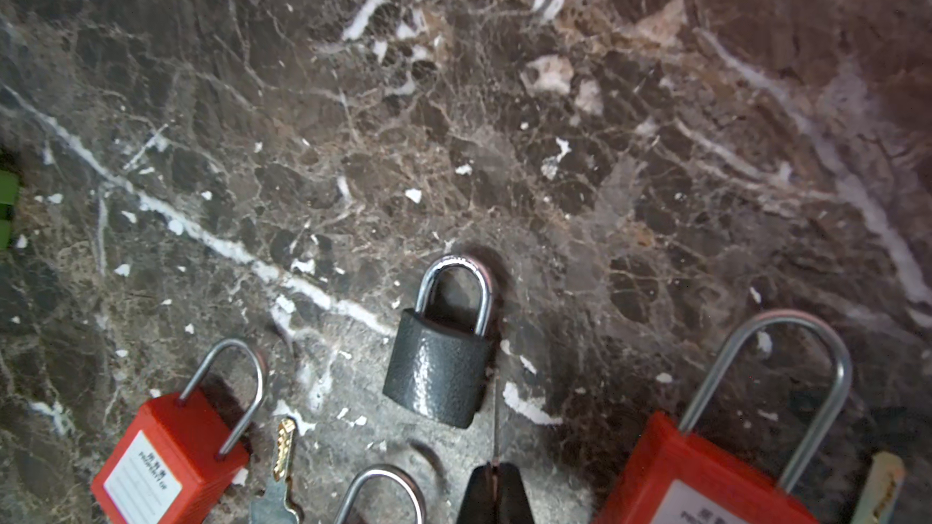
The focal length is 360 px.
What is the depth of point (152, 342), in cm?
16.1
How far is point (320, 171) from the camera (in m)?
0.140
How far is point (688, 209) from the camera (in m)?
0.110
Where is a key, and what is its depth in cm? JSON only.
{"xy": [276, 517], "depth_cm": 14.3}
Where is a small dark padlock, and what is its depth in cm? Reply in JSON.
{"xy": [440, 356], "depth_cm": 11.5}
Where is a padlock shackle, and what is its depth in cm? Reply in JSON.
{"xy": [782, 316], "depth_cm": 10.2}
